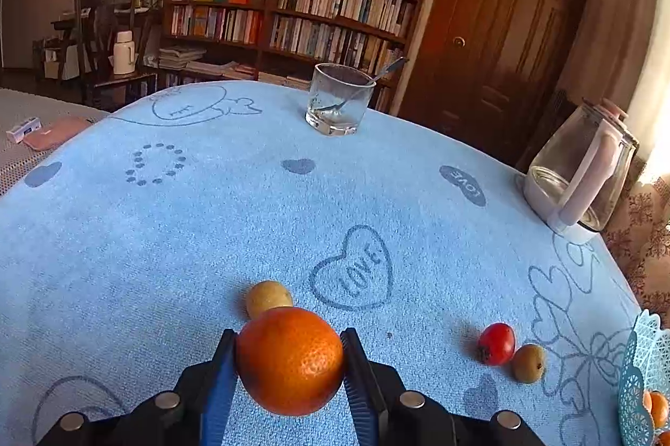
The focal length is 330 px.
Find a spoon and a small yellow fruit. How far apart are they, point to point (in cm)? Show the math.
Spoon: at (398, 63), depth ~ 29.8 cm
Small yellow fruit: at (267, 295), depth ~ 17.4 cm
Difference across the image ~ 26.1 cm
Depth difference = 29.8 - 17.4 = 12.4 cm
Total distance = sqrt(difference across the image**2 + depth difference**2) = sqrt(26.1**2 + 12.4**2) = 28.9 cm
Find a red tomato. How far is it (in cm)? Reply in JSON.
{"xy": [496, 345], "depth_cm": 17.8}
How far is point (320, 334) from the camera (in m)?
0.103
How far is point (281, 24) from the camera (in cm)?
159.5
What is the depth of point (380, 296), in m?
0.215
